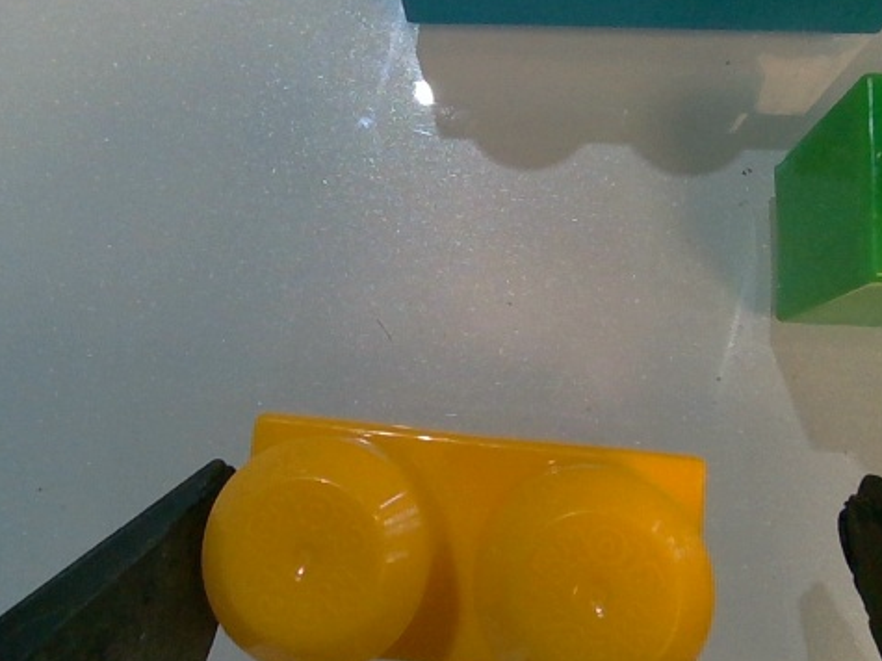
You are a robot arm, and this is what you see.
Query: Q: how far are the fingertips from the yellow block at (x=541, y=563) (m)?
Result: 0.026
